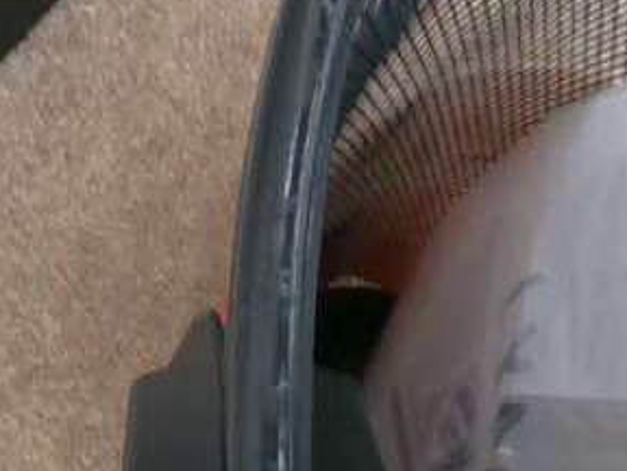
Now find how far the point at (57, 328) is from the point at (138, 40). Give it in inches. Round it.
5 inches
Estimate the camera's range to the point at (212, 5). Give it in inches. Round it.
15 inches
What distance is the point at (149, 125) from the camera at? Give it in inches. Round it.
14 inches
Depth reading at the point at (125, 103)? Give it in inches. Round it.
14 inches
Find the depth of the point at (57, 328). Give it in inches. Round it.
12 inches
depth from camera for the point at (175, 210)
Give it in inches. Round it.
13 inches
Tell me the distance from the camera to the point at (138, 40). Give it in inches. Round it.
14 inches
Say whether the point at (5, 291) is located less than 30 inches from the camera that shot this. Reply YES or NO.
YES
